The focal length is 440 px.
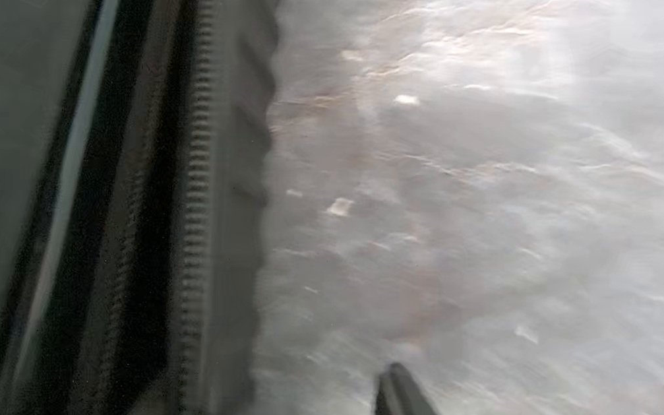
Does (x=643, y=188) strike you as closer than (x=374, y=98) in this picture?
Yes

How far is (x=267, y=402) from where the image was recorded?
17.3 centimetres

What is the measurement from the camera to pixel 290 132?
18.6 cm

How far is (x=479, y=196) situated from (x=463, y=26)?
6.4cm

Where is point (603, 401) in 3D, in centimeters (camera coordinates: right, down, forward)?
(8.1, 5.3, 15.2)

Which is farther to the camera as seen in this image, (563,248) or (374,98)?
(374,98)

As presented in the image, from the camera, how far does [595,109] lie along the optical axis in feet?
0.533

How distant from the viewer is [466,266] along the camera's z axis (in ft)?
0.540

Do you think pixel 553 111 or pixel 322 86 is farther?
pixel 322 86

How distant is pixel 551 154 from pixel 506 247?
0.113 ft

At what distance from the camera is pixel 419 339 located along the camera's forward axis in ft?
0.541

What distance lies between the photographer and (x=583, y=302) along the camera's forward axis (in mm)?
156

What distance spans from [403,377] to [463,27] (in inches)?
5.23

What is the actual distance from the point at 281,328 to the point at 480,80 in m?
0.117

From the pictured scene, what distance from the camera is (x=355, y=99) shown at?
18.2 centimetres

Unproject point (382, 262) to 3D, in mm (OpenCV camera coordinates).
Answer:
(18, 18, 171)

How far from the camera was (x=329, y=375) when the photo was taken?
17.0cm

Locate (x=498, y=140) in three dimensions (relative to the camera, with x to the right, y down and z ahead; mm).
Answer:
(60, -24, 168)

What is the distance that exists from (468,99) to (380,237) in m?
0.059

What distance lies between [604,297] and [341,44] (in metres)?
0.127

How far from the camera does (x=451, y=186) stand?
0.169 meters
